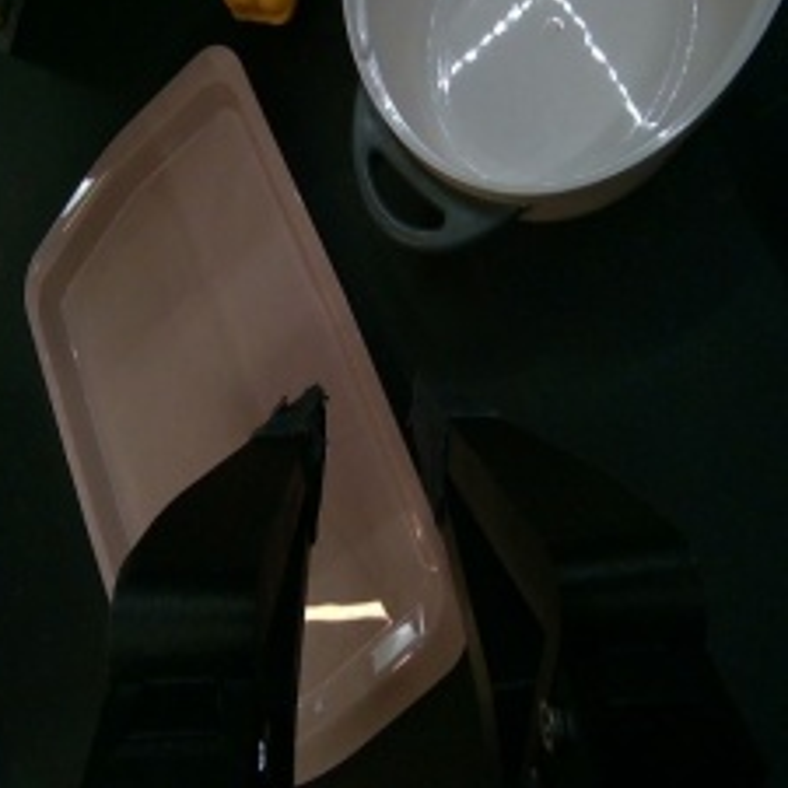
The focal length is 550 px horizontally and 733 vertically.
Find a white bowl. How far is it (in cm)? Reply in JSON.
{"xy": [544, 54], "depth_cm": 18.1}
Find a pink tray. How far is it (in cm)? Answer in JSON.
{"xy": [187, 288], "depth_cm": 24.8}
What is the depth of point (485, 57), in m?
0.188
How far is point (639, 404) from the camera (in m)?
0.174
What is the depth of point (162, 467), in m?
0.246
